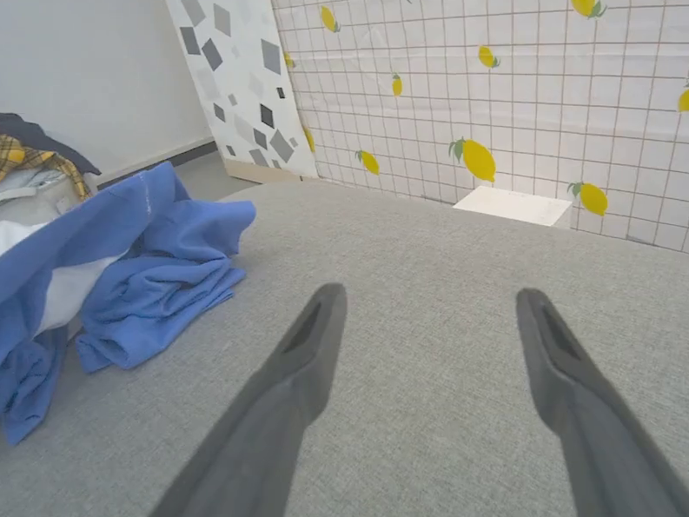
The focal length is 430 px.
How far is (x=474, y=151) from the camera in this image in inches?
34.72

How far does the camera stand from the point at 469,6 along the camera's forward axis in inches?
29.13

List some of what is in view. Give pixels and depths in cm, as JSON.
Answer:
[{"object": "lemon-patterned wall", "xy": [639, 77], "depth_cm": 59.8}]

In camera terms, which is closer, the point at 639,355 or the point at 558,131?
the point at 639,355

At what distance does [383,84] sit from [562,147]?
43.0 centimetres

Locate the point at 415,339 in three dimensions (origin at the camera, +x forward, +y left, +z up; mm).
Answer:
(257, -44, -49)

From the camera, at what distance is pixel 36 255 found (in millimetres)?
252

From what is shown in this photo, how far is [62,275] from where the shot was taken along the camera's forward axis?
268mm

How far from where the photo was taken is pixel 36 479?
23.9 centimetres

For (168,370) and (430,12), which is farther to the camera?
(430,12)

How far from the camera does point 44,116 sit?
164.0cm

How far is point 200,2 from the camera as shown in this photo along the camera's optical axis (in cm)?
127.8

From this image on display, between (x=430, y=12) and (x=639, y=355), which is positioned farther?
(x=430, y=12)

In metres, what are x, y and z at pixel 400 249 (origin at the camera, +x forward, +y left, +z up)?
(0.353, -0.047, 0.007)

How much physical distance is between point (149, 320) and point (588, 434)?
293 millimetres

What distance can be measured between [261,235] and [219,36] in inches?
43.09

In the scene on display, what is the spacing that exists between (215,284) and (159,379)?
0.265 ft

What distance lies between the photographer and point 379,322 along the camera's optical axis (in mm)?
278
